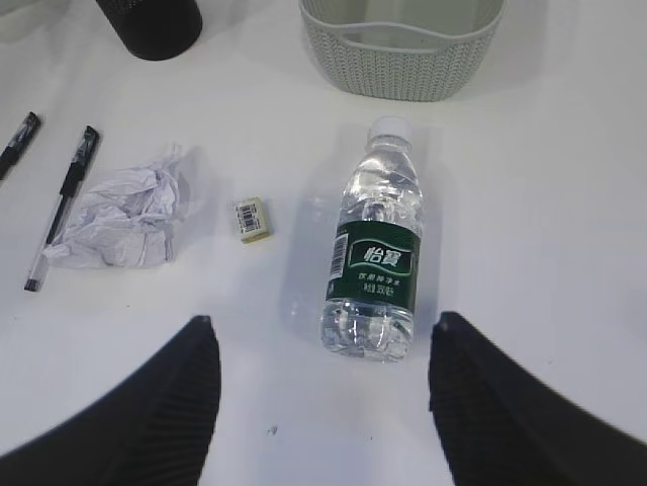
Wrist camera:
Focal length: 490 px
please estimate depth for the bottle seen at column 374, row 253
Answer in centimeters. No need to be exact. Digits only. 32
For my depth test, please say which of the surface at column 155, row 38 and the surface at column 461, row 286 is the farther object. surface at column 155, row 38
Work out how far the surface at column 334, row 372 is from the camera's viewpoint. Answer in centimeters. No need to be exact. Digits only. 35
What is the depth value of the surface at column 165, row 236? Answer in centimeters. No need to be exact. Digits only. 38
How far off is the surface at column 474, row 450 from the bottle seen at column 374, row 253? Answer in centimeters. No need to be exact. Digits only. 23
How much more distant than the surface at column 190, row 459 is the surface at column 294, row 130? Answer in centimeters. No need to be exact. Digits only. 33
